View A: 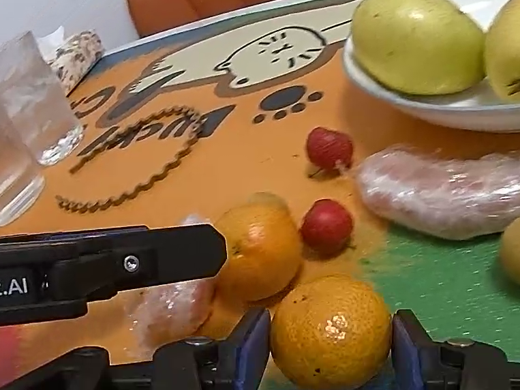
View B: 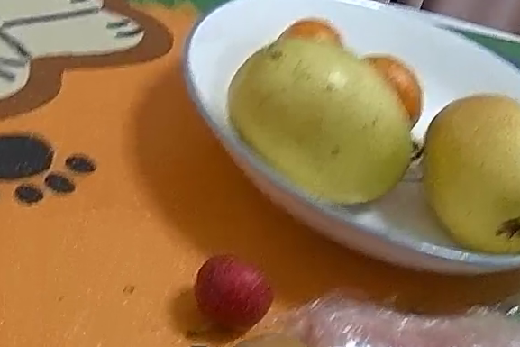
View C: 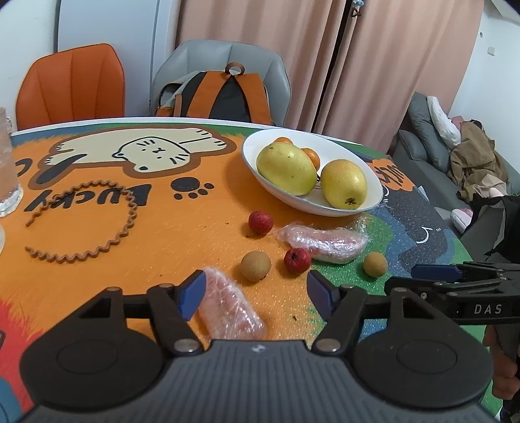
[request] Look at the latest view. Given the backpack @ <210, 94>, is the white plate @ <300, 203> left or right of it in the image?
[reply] right
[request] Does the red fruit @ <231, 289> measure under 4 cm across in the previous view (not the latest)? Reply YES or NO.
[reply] YES.
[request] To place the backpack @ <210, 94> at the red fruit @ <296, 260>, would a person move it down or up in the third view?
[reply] down
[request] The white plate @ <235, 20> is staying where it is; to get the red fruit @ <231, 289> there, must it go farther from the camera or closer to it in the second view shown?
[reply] farther
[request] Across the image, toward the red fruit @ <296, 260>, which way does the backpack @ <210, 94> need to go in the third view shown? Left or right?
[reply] right
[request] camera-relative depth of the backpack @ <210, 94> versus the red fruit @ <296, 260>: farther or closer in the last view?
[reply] farther
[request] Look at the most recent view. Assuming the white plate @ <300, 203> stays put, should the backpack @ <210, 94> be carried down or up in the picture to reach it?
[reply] down
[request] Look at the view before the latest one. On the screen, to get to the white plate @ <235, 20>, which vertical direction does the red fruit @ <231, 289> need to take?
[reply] up
